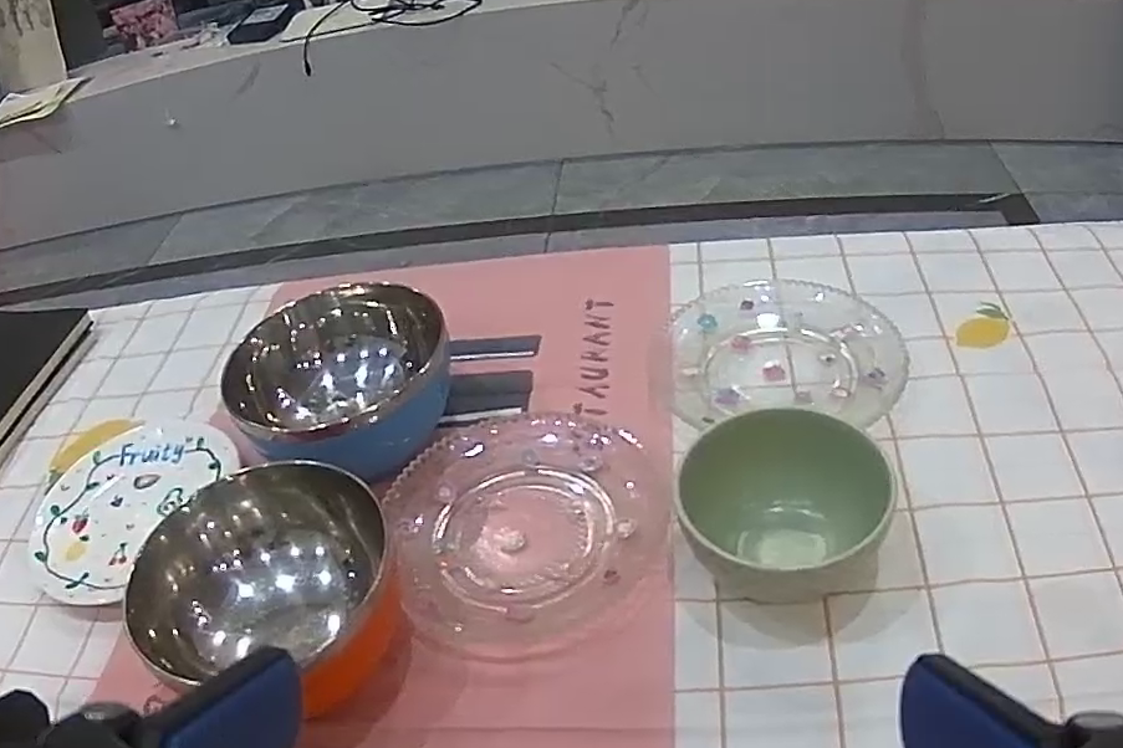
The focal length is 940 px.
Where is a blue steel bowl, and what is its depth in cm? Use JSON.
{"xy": [343, 378], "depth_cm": 51.9}
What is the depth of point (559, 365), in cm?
56.9
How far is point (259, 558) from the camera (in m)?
0.417
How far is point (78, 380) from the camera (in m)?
0.633
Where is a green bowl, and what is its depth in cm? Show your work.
Pixel: (786, 495)
Edge pixels: (678, 513), (894, 495)
Size in the image = sqrt((894 - 678)^2 + (513 - 495)^2) = 217 px
Real size: about 9.8 cm
Depth = focal length * real size / size in the image = 940 * 9.8 / 217 = 42.5 cm
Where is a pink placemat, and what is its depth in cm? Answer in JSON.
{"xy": [578, 726], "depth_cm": 39.0}
